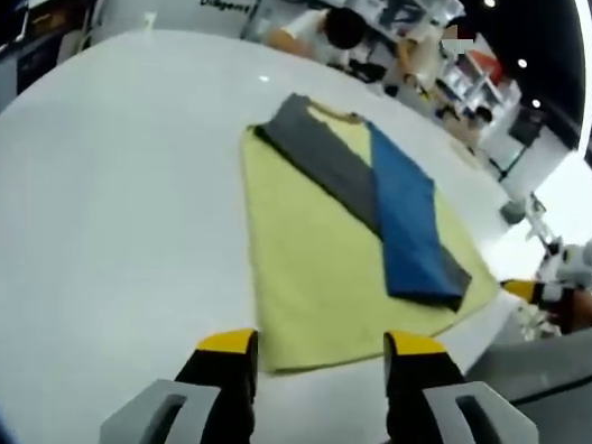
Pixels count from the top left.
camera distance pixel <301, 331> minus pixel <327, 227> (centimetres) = -7.2
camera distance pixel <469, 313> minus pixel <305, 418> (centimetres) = 10.9
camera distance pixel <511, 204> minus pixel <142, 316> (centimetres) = 51.4
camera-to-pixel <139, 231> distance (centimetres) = 13.7
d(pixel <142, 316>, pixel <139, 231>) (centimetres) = 5.9
